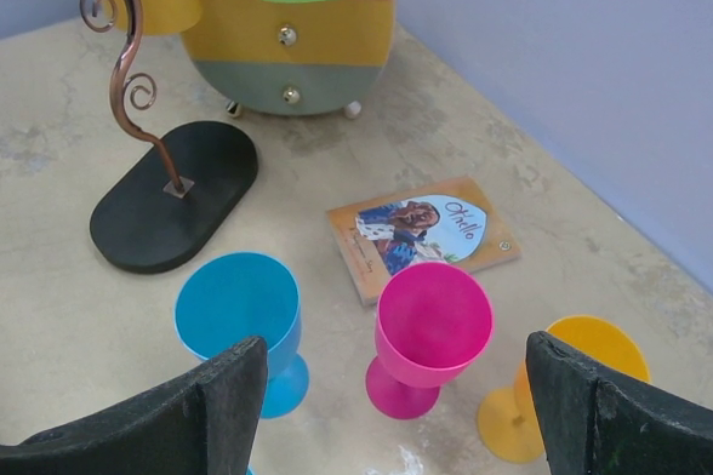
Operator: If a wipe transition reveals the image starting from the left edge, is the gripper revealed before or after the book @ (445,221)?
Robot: Before
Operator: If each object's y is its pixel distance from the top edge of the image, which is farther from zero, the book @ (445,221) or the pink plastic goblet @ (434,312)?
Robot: The pink plastic goblet
